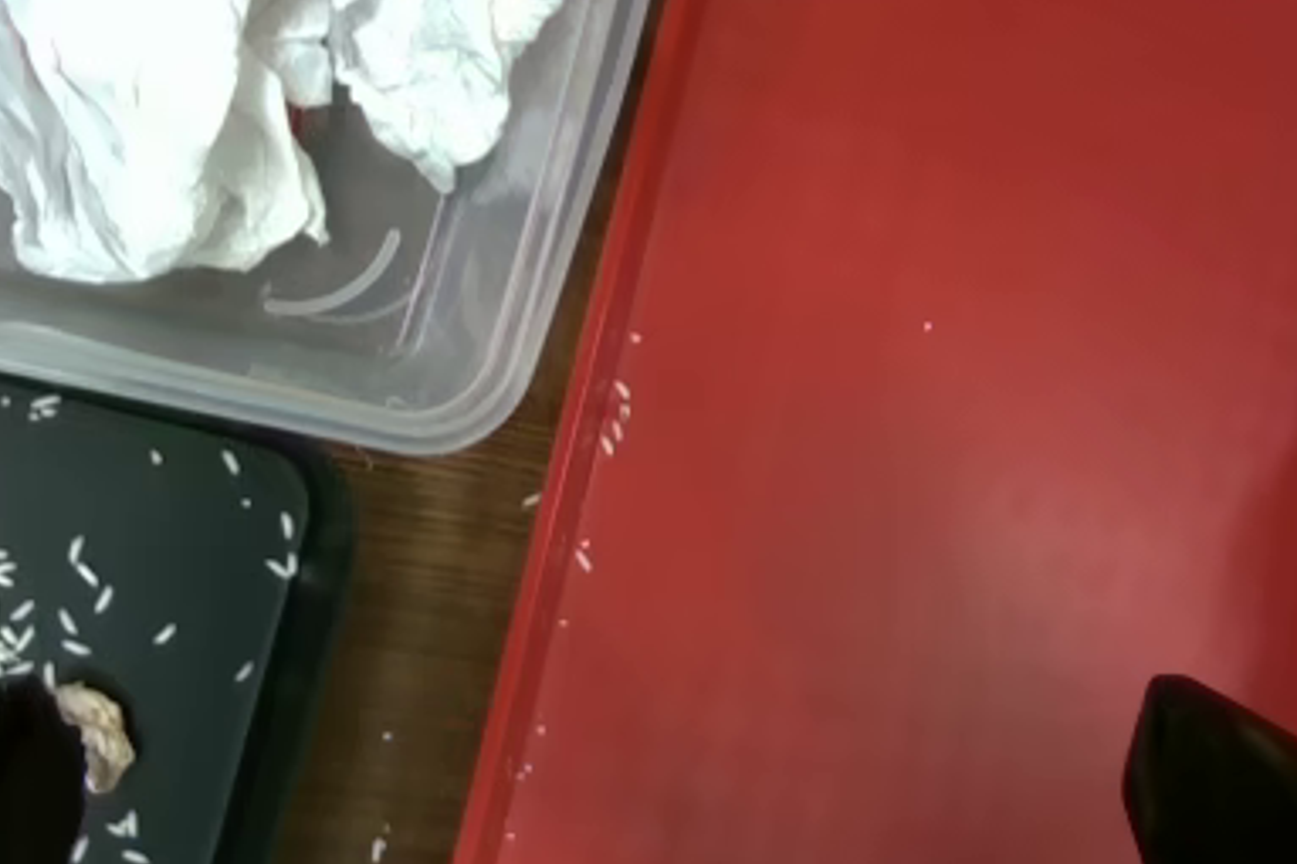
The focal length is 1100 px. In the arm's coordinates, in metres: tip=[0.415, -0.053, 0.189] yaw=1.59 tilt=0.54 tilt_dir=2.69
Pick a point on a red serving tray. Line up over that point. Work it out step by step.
Red serving tray: pixel (1058, 221)
Spot straight below the gripper: (398, 487)
Offset right in the picture ≈ 0.199 m
Offset up in the picture ≈ 0.078 m
Picture right, in the arm's axes = (cos(yaw), sin(yaw)) = (cos(1.59), sin(1.59)) = (-0.019, 1.000)
Picture up, in the arm's axes = (-sin(yaw), cos(yaw)) = (-1.000, -0.019)
Move = offset right * picture right + offset up * picture up = 0.199 * (-0.019, 1.000) + 0.078 * (-1.000, -0.019) = (-0.082, 0.198) m
Target = tip + move = (0.415, -0.053) + (-0.082, 0.198) = (0.333, 0.145) m
Distance to move = sqrt((-0.082)^2 + 0.198^2) = 0.214 m
Lined up before moving (within 0.02 m)? 0.214 >= 0.02, so no
